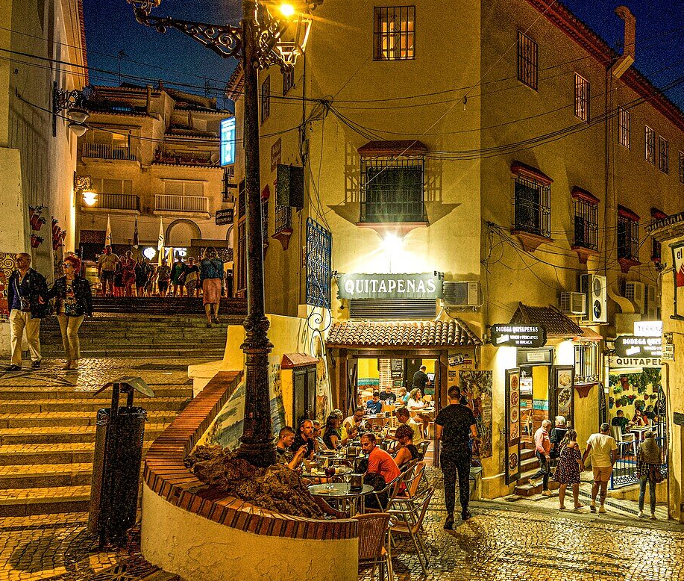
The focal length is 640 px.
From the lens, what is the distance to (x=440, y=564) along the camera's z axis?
7.36m

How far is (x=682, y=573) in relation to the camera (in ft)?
24.2

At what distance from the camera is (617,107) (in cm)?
2204

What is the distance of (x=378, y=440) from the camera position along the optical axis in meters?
11.3

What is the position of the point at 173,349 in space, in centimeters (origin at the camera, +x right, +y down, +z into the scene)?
(-383, 135, 1454)

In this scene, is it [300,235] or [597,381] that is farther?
[597,381]

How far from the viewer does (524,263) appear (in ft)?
57.1

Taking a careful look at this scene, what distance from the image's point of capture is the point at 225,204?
139 ft

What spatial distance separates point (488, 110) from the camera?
1610 centimetres

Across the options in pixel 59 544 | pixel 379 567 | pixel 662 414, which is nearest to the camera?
pixel 59 544

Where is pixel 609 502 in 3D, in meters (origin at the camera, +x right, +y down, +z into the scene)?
(6.31, 5.00, 14.79)

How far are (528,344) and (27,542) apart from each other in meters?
12.3

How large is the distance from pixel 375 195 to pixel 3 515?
11801 millimetres

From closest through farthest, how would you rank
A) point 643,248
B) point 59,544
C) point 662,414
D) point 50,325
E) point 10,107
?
point 59,544
point 10,107
point 50,325
point 662,414
point 643,248

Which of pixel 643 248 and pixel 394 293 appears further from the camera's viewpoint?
pixel 643 248

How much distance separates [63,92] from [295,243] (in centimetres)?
854

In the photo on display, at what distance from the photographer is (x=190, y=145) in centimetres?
4535

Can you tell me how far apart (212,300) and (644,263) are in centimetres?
1678

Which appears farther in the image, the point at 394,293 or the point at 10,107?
the point at 394,293

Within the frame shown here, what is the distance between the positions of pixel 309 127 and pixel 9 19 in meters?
7.00

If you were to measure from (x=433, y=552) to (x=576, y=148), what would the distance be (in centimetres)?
1562

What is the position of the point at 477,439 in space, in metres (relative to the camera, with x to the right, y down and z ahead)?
(2.65, 2.92, 12.41)

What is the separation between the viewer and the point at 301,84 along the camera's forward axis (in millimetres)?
17057
